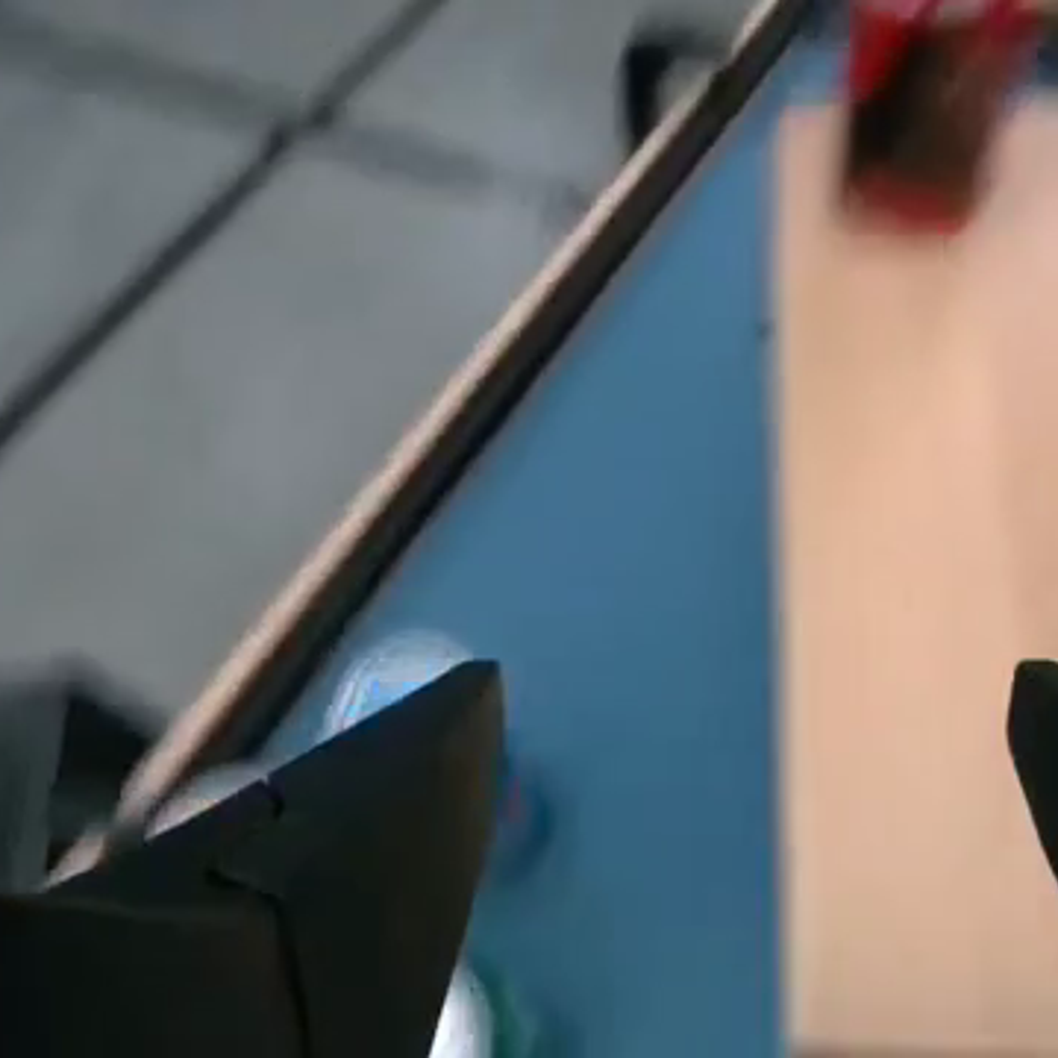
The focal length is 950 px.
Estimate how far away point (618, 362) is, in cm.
57.2
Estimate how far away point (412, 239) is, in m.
1.852
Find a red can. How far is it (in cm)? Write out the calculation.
Pixel: (938, 48)
Edges: (849, 110), (999, 115)
Apparent span = √((999 − 849)² + (115 − 110)²) = 150 px
Actual span ≈ 5.4 cm
Depth = focal length × actual span / apparent span = 950 × 5.4 / 150 = 34.2 cm
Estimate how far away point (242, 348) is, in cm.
171.6
